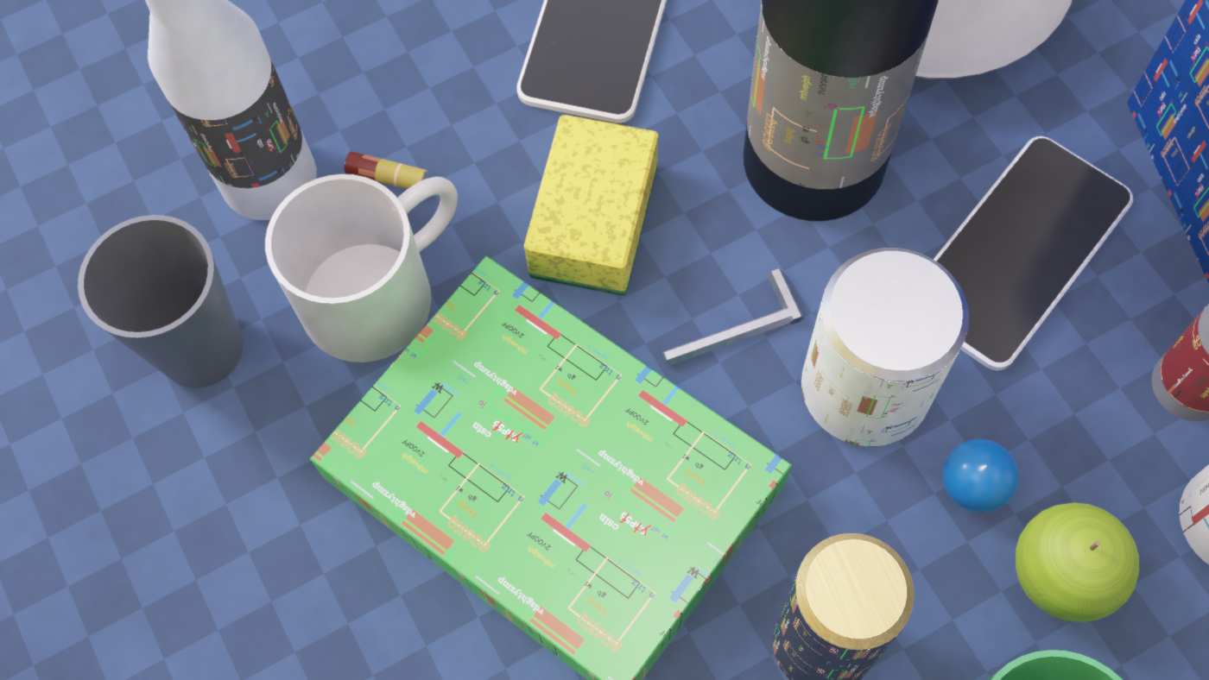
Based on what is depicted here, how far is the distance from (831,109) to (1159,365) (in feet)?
0.803

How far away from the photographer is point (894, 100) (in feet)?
2.457

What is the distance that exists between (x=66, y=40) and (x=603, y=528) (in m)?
0.491

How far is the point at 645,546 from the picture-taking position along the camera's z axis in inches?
29.22

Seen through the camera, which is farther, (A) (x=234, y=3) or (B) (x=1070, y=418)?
(A) (x=234, y=3)

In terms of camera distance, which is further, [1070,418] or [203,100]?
[1070,418]

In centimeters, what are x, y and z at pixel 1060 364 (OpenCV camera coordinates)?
(26.3, 1.4, 81.4)

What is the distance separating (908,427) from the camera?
77.7cm

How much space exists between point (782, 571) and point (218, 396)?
0.339 metres

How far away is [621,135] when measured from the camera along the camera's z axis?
83.5cm

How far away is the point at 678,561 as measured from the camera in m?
0.739

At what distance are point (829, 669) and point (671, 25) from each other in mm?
437

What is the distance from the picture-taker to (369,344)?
805 mm

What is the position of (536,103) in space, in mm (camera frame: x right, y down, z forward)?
(-43, -148, 887)

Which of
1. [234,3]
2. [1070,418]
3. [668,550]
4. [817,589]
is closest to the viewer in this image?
[817,589]

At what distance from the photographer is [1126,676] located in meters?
0.744

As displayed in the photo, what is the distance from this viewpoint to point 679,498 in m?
0.752

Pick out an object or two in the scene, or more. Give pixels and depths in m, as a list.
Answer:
- ball [980,475]: 0.750 m
- can [843,609]: 0.628 m
